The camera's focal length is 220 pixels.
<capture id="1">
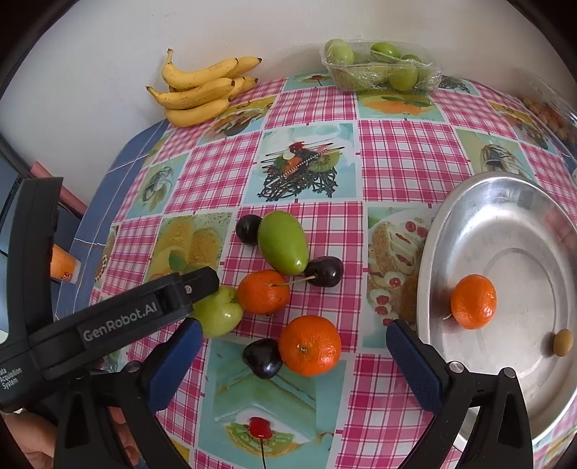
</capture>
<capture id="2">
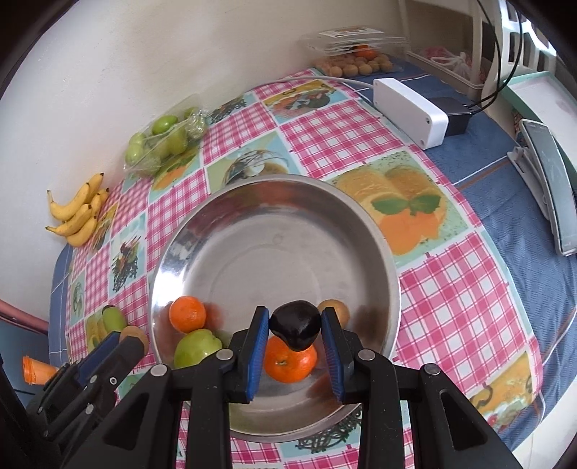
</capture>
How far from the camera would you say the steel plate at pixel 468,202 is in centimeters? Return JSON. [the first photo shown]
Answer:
{"estimate_cm": 13.0}
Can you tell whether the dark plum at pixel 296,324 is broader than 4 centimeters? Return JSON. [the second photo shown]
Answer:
{"estimate": false}
